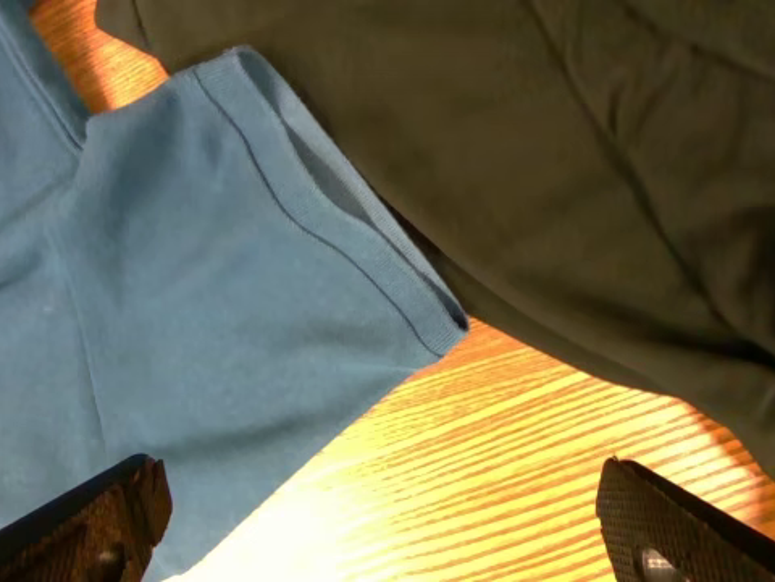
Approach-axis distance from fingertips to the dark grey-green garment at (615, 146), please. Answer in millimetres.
Projected onto the approach axis, the distance from the fingertips to the dark grey-green garment at (615, 146) comes to 165 millimetres.
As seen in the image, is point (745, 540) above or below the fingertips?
Point (745, 540) appears below the fingertips in the image.
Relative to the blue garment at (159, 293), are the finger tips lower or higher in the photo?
In the photo, the finger tips appear lower than the blue garment at (159, 293).
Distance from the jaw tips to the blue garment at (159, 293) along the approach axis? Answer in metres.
The forward distance from the fingertips along the approach axis to the blue garment at (159, 293) is 0.16 metres.
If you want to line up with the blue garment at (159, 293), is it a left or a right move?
From the hand's current position, the blue garment at (159, 293) is to the left.
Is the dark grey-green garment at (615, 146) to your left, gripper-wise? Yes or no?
No
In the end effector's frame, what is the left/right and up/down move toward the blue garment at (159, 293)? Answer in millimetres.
In the gripper's own frame, pointing the fingers straight at the blue garment at (159, 293) calls for a shift of 112 millimetres left and 39 millimetres down.
